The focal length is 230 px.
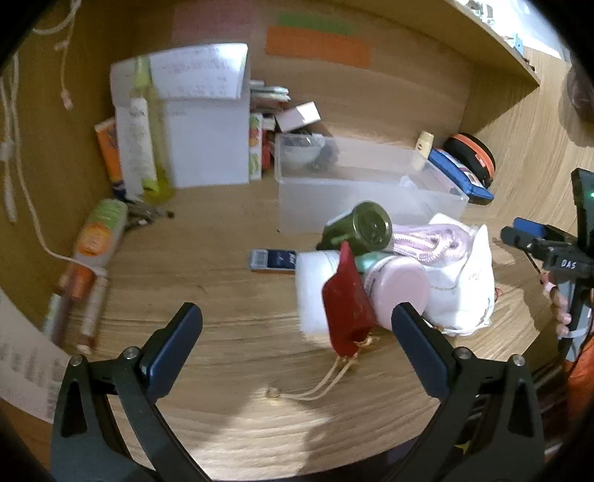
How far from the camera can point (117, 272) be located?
0.194 m

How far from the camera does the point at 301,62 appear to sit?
13.14 inches

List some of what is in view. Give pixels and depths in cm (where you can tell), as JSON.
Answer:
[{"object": "small card box", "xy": [273, 260], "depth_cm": 22.7}, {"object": "red pouch", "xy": [347, 300]}]

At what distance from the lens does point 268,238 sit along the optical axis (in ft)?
0.857

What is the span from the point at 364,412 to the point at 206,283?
0.178m

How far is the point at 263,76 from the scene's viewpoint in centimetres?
34.2

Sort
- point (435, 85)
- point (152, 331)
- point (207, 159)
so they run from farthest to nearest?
point (435, 85) → point (207, 159) → point (152, 331)

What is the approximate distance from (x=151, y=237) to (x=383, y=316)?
0.864ft

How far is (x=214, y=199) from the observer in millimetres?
311

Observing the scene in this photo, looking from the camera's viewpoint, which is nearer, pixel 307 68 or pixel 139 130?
pixel 139 130

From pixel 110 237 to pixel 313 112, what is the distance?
1.171ft

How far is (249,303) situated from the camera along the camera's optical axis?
0.639 ft

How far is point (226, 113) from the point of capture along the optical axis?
27.2 centimetres

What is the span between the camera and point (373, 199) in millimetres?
247

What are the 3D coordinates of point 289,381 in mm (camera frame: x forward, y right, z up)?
(145, -5, -105)

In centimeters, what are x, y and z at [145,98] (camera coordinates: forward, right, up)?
(19.4, -18.7, 17.4)

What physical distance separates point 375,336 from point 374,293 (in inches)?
2.25

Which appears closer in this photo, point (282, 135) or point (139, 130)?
point (139, 130)
